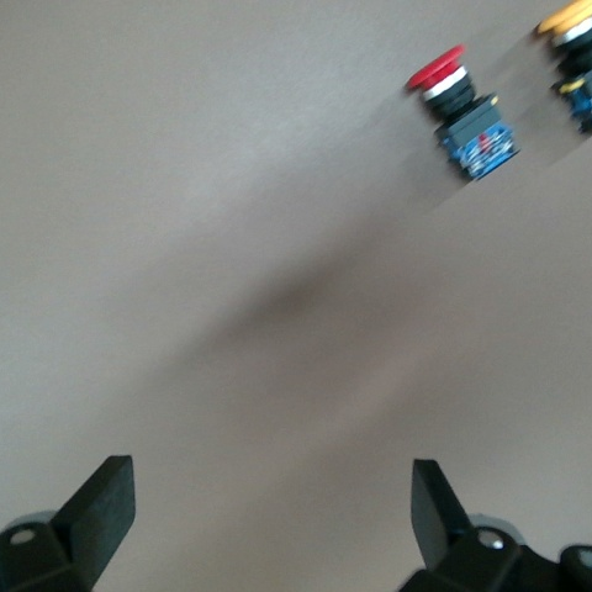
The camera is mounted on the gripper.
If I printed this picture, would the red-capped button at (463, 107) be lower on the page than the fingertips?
no
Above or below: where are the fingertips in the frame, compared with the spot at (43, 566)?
above
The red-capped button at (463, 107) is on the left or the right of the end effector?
right
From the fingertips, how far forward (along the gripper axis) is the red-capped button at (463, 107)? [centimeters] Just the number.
15.6
